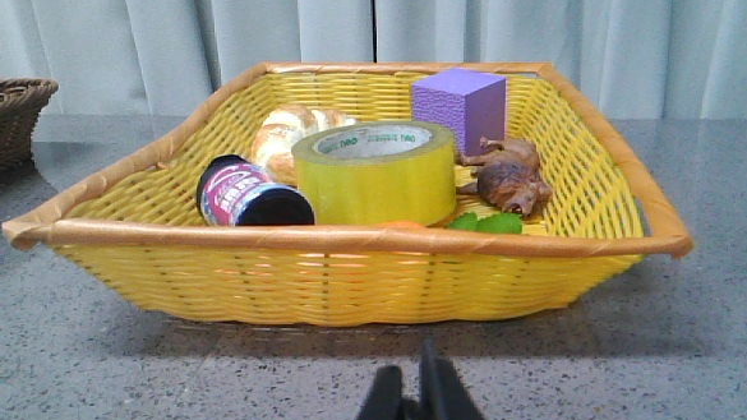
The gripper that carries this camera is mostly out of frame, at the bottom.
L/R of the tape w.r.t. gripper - Left
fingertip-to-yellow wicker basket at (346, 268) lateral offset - Left 29 mm
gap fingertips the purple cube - 416 mm
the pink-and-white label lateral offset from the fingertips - Left 88 mm
